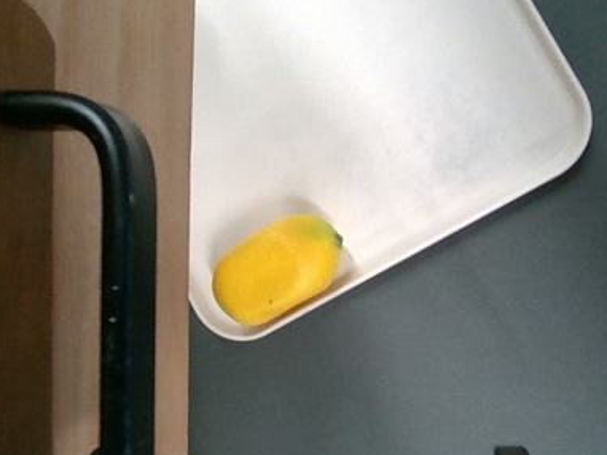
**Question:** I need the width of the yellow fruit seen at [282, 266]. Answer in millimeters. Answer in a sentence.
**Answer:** Side to side, the width of the yellow fruit seen at [282, 266] is about 48 millimeters.

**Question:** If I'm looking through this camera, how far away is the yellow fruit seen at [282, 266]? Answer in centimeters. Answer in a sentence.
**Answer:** Measured from the camera, the yellow fruit seen at [282, 266] is 34.3 centimeters away.

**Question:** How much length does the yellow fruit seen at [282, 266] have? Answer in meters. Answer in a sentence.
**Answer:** In real life, the yellow fruit seen at [282, 266] is about 0.080 meters long.

